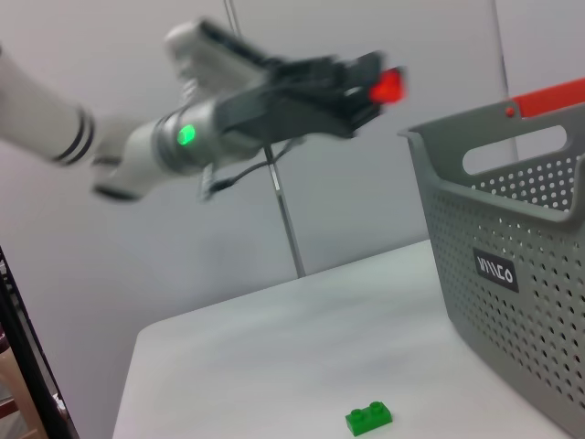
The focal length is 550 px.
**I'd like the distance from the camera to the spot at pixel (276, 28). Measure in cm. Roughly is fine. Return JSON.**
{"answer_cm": 73}

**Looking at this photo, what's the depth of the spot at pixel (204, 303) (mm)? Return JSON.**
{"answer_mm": 806}

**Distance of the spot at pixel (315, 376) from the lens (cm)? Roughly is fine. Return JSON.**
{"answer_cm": 52}

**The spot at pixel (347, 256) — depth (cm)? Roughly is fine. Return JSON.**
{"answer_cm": 82}

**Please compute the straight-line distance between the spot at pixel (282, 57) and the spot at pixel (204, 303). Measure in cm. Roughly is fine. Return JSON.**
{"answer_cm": 36}

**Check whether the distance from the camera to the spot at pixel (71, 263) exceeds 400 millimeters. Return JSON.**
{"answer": true}

